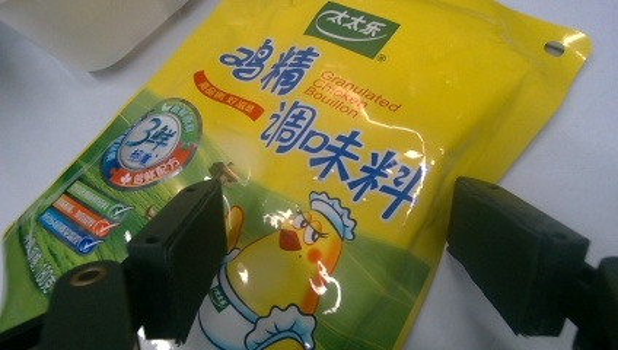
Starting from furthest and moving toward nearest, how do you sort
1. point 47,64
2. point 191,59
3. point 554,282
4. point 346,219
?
point 47,64, point 191,59, point 346,219, point 554,282

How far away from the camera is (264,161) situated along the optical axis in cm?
10.5

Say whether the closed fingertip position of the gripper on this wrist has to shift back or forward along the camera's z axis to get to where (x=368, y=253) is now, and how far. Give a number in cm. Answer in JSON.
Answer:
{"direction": "back", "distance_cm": 2.3}

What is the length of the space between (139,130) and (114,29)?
0.213ft

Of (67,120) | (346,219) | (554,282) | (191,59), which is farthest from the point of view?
(67,120)

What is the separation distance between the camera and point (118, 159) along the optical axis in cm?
12.2

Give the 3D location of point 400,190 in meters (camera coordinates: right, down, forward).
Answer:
(0.027, 0.005, 0.095)

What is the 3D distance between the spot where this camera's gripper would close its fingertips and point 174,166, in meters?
0.058

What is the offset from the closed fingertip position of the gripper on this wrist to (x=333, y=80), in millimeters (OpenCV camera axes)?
(0, -40, 0)

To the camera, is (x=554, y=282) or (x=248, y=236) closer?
(x=554, y=282)

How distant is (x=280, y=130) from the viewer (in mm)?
108

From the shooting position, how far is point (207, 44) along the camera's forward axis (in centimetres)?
14.4

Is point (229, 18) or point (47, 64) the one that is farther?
point (47, 64)

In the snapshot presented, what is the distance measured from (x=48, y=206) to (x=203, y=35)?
0.095 m

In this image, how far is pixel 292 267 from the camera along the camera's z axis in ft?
0.291

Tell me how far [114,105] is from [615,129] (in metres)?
0.209

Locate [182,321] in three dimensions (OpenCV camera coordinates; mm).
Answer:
(-26, 30, 64)

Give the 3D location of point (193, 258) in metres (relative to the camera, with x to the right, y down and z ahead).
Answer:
(-0.025, 0.018, 0.068)

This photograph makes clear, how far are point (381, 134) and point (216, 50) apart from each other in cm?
8.7

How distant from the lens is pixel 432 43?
0.374 ft

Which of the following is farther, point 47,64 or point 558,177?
point 47,64

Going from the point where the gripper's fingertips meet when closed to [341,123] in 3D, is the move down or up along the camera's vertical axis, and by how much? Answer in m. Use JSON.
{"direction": "up", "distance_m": 0.024}

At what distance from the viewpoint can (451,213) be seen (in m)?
0.089

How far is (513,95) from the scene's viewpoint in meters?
0.104

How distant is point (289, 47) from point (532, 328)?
115 mm

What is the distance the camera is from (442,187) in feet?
0.315

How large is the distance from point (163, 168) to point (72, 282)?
61mm
